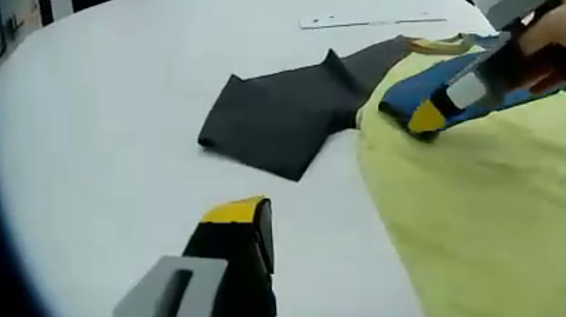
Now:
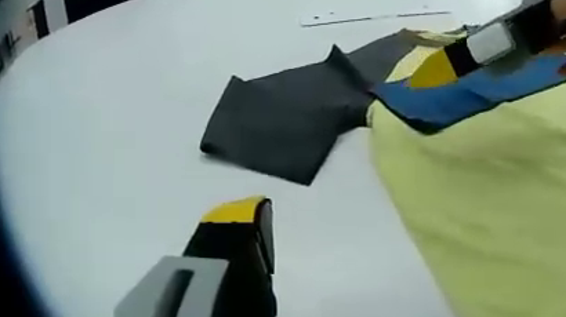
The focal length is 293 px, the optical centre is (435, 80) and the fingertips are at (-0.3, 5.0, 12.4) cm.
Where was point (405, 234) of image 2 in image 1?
[384, 234]
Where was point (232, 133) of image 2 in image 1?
[229, 129]
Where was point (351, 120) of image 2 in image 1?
[341, 122]
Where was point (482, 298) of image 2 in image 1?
[454, 298]
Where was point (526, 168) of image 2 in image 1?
[509, 176]
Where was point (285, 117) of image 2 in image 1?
[279, 117]
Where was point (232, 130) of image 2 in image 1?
[229, 126]
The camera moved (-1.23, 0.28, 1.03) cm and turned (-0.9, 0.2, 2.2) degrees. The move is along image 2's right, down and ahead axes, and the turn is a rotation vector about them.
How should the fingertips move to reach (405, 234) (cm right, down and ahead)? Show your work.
Same point in image 1: (384, 234)
Lens distortion: too large to triangulate
Depth by eye ≈ 17.9 cm
Right of the camera ≈ -2.1 cm
Down from the camera ≈ 10.6 cm
Offset = (right, down, depth) - fingertips = (-2.1, 10.6, 17.9) - (-0.3, 5.0, 12.4) = (-1.8, 5.6, 5.5) cm
Between the fingers? no
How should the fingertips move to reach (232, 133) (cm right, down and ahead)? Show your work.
Same point in image 1: (229, 129)
Lens distortion: too large to triangulate
Depth by eye ≈ 21.9 cm
Right of the camera ≈ -18.7 cm
Down from the camera ≈ 4.8 cm
Offset = (right, down, depth) - fingertips = (-18.7, 4.8, 21.9) - (-0.3, 5.0, 12.4) = (-18.4, -0.2, 9.5) cm
Between the fingers? no
